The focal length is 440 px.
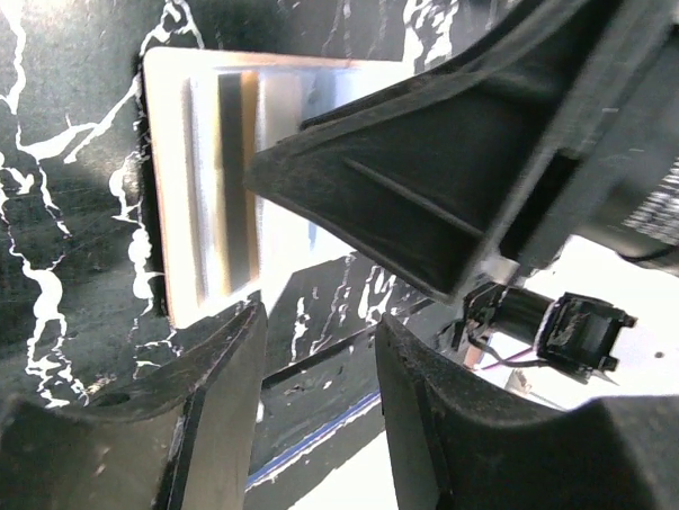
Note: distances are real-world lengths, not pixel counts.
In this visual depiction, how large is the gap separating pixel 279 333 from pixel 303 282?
0.103 feet

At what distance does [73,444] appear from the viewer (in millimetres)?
41

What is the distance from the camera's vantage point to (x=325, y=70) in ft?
0.65

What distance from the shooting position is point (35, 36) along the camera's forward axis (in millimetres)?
116

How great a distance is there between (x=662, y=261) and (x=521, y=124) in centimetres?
7.5

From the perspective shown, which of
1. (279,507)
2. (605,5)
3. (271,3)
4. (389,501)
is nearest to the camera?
(605,5)

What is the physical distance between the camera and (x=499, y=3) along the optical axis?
1.034ft

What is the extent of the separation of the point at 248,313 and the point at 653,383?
1.417 ft

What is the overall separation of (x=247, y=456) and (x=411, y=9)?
0.23m

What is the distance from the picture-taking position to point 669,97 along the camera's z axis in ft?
0.36

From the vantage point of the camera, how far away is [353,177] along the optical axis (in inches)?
5.37

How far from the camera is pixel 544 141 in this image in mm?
107

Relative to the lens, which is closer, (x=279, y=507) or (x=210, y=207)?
(x=210, y=207)

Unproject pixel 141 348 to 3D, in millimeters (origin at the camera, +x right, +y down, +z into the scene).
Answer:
(-80, 38, 176)

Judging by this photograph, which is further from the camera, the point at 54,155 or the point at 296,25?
the point at 296,25

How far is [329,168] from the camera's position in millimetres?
138

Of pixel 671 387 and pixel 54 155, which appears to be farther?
pixel 671 387

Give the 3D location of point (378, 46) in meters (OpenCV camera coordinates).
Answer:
(0.020, -0.108, 0.229)

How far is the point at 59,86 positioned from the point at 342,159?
8.6 centimetres

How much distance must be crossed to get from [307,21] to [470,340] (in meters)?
0.42

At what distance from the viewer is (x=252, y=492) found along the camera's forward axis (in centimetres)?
27.1

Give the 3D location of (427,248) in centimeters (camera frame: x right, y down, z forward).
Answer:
(2.7, -0.2, 13.6)

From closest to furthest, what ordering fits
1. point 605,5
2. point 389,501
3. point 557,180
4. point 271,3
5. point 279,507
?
point 605,5 → point 557,180 → point 271,3 → point 279,507 → point 389,501
